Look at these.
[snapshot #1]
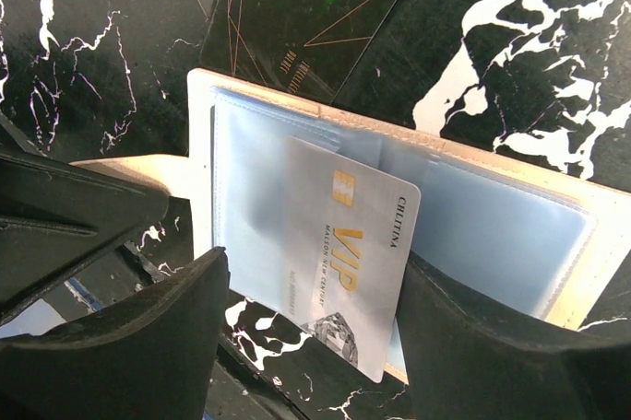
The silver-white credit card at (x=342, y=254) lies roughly 1.3 cm from the fingertips.
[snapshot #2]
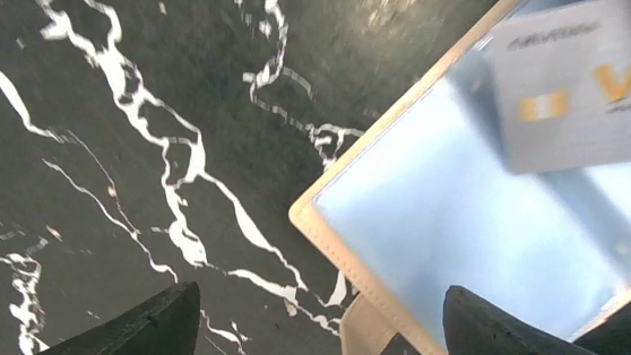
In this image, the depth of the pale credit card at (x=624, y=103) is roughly 12.0 cm.
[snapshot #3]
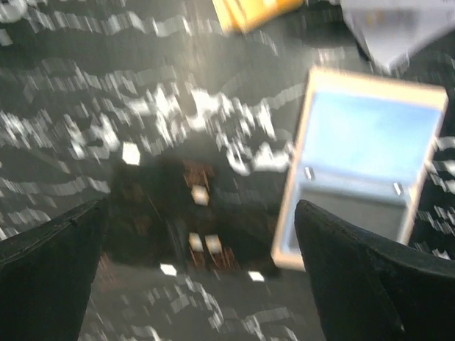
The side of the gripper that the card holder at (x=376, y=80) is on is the right.
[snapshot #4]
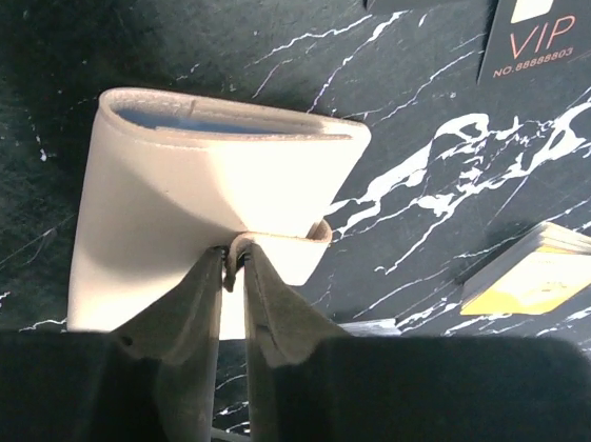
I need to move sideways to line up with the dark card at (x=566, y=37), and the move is 10.2 cm right.
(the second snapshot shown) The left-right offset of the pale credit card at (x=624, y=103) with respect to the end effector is 7.6 cm right.
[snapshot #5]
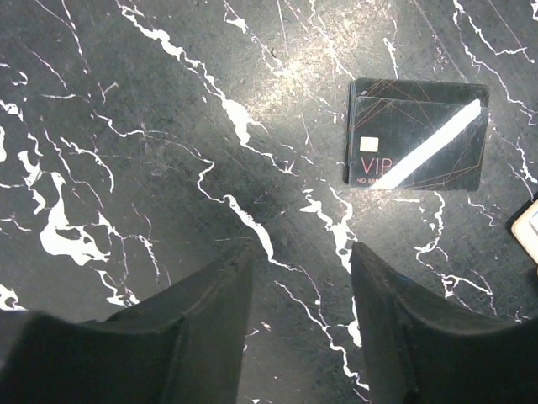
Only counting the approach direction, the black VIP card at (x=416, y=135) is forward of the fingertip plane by 9.3 cm.
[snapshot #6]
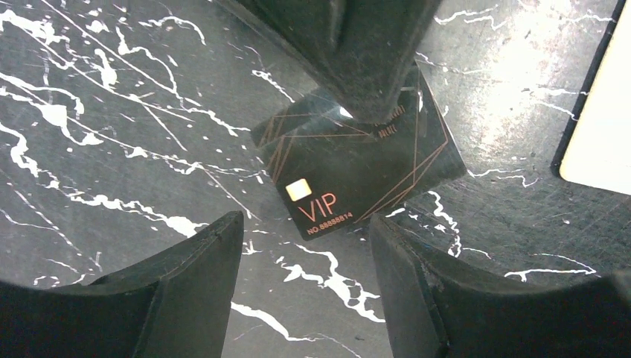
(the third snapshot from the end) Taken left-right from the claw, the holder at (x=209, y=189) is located 0.5 cm left.
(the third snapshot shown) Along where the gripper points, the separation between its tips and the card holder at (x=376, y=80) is 12.7 cm.
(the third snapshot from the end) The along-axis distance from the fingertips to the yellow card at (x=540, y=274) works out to 3.8 cm.
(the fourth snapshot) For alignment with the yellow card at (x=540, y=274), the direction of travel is right.
